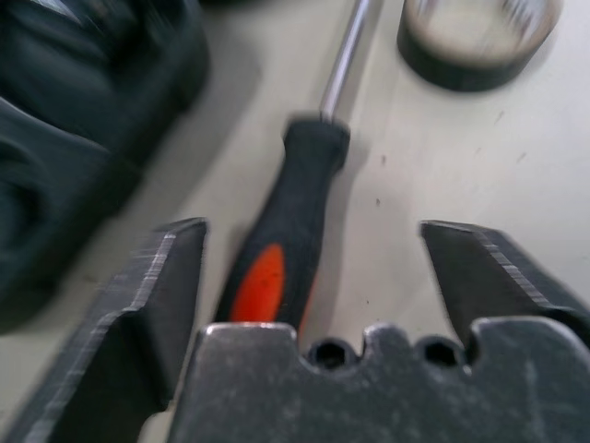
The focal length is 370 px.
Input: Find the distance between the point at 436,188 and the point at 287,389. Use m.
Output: It's about 0.105 m.
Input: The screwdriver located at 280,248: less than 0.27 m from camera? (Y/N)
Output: Y
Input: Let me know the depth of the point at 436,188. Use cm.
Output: The camera is 13.3 cm from the point at 436,188.
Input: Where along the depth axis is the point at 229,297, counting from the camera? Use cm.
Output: The point at 229,297 sits about 10.8 cm away.
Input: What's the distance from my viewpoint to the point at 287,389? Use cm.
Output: I'd estimate 4.9 cm.
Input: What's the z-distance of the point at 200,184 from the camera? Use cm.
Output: 13.8 cm from the camera.
